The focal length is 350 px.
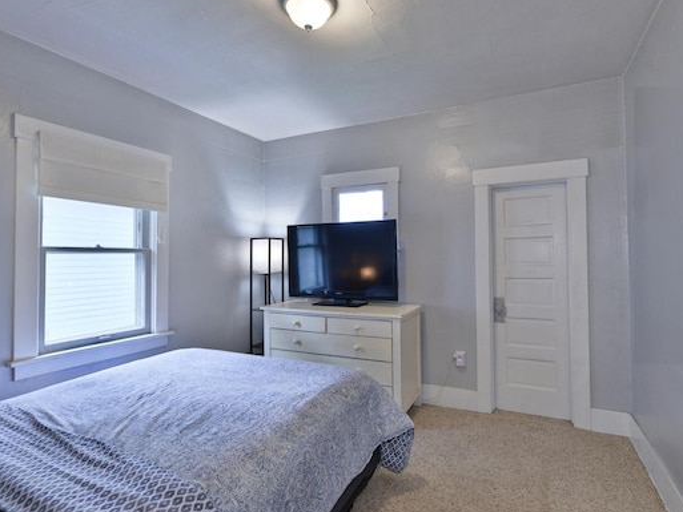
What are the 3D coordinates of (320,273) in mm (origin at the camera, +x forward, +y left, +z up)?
(3361, 183, -162)

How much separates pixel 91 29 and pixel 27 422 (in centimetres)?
207

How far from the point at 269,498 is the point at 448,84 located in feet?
9.11

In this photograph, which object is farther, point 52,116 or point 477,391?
point 477,391

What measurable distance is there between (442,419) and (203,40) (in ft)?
10.4

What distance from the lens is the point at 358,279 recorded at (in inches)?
125

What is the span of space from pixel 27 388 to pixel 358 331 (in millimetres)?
2111

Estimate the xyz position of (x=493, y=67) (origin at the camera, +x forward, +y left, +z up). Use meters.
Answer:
(2.38, -1.08, 1.33)

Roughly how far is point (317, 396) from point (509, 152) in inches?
96.7

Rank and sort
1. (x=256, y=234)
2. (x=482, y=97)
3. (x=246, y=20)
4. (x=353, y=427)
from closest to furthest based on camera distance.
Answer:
(x=353, y=427), (x=246, y=20), (x=482, y=97), (x=256, y=234)

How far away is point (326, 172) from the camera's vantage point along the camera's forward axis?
3.69m

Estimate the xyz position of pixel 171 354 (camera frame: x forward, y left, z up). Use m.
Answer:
(2.37, 1.07, -0.63)

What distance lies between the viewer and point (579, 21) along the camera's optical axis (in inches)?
73.3

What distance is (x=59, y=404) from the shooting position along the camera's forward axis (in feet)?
5.30

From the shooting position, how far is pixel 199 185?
336cm

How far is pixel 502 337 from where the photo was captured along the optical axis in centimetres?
295

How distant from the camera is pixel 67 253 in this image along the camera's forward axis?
8.28ft

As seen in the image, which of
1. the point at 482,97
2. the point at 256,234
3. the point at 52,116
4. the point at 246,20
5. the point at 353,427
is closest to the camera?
the point at 353,427

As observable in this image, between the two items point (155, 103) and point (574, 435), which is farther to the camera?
point (155, 103)

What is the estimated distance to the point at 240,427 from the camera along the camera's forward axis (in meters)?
1.33

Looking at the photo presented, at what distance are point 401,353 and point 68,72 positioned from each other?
3.00 m

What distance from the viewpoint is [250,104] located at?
310cm

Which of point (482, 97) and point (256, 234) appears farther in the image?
point (256, 234)
